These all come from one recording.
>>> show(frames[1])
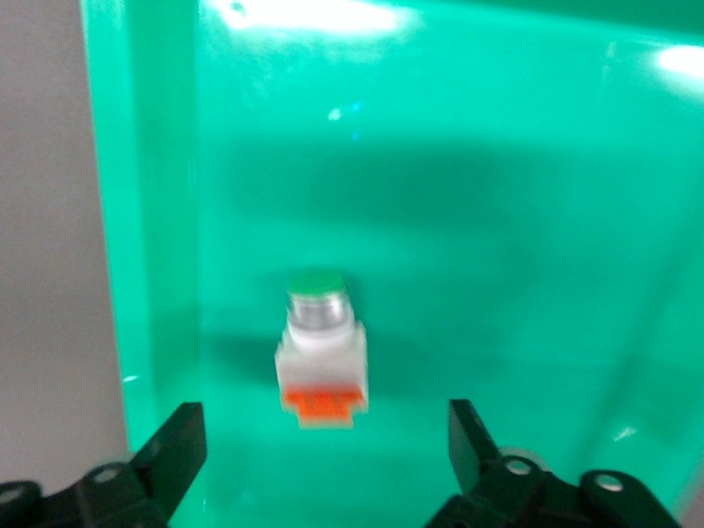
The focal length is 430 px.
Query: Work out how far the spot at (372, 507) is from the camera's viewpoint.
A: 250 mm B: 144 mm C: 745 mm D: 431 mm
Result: A
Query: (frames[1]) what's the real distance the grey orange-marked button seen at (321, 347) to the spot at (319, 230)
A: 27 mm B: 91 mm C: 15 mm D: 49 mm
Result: D
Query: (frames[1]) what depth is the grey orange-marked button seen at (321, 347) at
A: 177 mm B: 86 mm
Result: A
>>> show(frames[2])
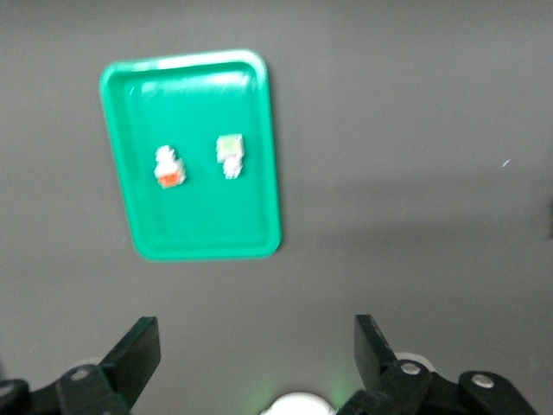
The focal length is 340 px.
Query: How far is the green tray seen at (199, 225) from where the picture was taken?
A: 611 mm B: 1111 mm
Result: A
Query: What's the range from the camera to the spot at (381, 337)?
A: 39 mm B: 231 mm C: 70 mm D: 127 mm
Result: D
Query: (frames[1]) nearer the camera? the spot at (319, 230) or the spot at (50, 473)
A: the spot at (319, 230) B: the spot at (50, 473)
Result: A
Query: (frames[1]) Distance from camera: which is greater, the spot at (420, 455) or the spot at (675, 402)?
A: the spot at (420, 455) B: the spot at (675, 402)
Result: A
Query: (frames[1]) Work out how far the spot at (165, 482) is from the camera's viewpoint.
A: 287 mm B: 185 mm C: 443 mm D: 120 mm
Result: D
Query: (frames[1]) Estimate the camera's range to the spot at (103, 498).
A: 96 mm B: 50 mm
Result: A
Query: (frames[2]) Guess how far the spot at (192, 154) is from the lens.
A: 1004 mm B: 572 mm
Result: B
